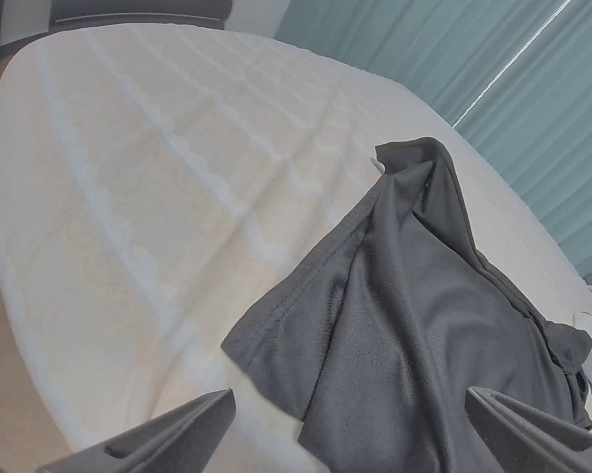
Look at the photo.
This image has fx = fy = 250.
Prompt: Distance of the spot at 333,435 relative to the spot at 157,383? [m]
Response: 0.083 meters

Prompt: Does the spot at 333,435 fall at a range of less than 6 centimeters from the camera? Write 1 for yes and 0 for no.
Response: 0

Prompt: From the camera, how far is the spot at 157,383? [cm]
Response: 10.0 centimeters

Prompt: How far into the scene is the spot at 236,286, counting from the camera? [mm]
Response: 144 millimeters

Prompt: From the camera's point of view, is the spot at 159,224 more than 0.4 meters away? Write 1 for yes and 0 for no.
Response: 0

